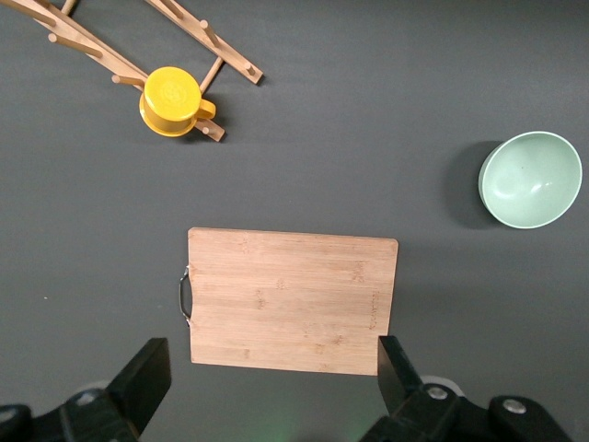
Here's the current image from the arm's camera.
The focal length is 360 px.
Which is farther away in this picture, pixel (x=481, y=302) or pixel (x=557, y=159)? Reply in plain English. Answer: Between pixel (x=481, y=302) and pixel (x=557, y=159), the more distant from the lens is pixel (x=481, y=302).
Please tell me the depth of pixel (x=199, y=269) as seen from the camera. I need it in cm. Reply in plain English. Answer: Measured from the camera, pixel (x=199, y=269) is 57.6 cm away.
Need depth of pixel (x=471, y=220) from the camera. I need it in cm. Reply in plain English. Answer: Pixel (x=471, y=220) sits 55.6 cm from the camera.
